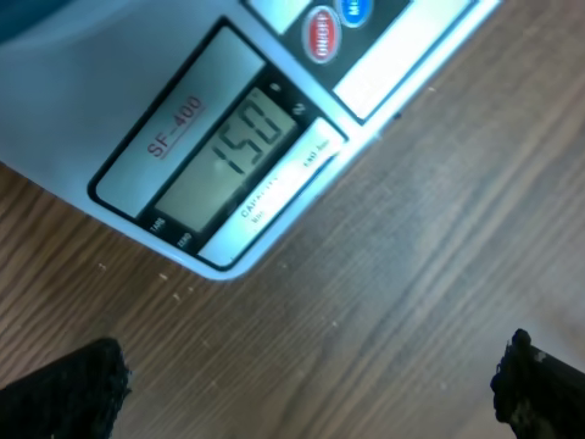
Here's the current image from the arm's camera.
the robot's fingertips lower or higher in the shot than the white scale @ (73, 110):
Lower
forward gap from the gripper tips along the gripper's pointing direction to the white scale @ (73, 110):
4.1 centimeters
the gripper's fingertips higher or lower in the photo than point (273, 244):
Lower
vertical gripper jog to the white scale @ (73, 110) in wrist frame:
5.2 centimeters up
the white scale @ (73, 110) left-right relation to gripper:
Left
